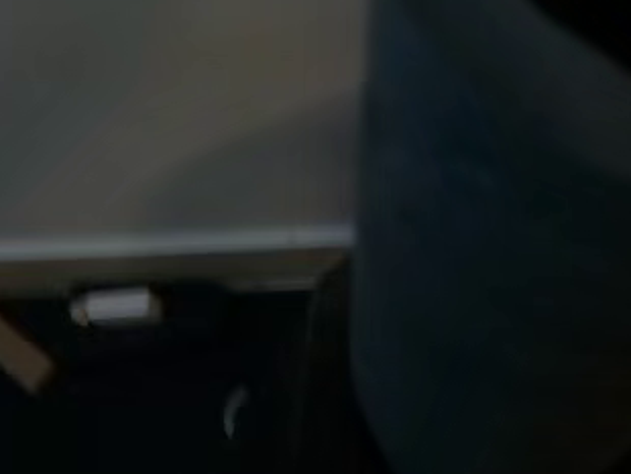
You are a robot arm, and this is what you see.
Along the camera's viewing axis, pixel (412,399) is 6.1 cm out.
Along the camera's viewing axis, pixel (64,298) is 73.8 cm out.
Along the camera's viewing axis, pixel (625,289) is 4.9 cm out.
Along the camera's viewing axis, pixel (404,456) is 6.6 cm out.
Along the camera's viewing axis, pixel (21,334) is 73.6 cm out.
